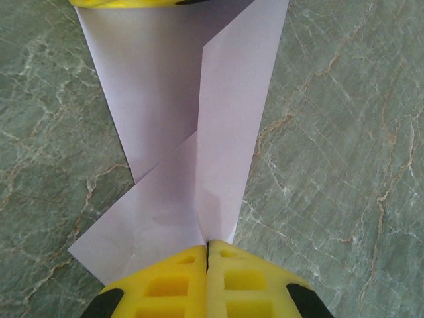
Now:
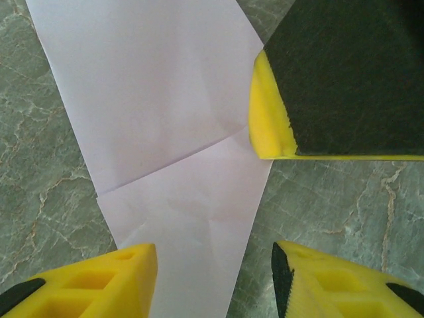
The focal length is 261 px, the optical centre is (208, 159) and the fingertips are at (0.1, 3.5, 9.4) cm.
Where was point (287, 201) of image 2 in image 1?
[317, 211]
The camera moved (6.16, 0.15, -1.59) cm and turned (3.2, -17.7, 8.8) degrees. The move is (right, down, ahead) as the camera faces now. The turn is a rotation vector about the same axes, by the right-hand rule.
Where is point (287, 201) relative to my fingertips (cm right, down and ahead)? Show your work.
In image 1: (317, 211)
Lens distortion: small
Without the rotation = (317, 211) rotated by (-3.2, 17.7, -8.8) degrees = (442, 211)
Disparity in x = 442 − 287 = 155 px
Pixels from centre = 442 − 208 = 234 px
Depth = (focal length × move right − pixels from centre × move ahead) / disparity = (261 × 6.16 − 234 × (-1.59)) / 155 = (1607.76 − (-372.06)) / 155 = 1979.82 / 155 = 12.8 cm
Right of the camera = (x − centre x) × depth / focal length = (287 − 208) × 12.8 / 261 = 3.9 cm
Down from the camera = (y − centre y) × depth / focal length = (201 − 159) × 12.8 / 261 = 2.1 cm
From the fingertips = (right, down, depth) − fingertips = (3.9, 2.1, 12.8) − (0.1, 3.5, 9.4) = (3.8, -1.4, 3.4) cm
Would closing now pinch that exact spot? no
